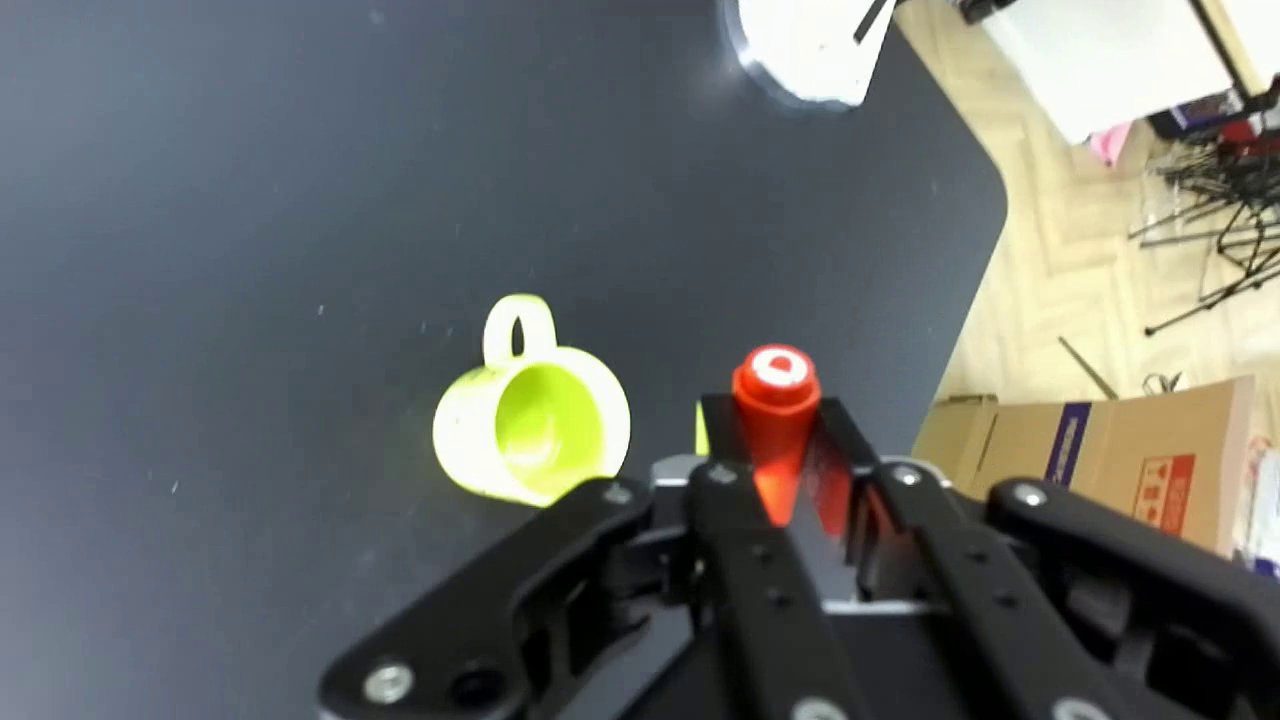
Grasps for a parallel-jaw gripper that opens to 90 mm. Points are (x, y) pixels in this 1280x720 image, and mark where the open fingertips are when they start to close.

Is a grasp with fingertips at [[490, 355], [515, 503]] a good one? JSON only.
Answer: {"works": true}

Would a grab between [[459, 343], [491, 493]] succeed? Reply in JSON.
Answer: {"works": false, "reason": "finger_hits_object"}

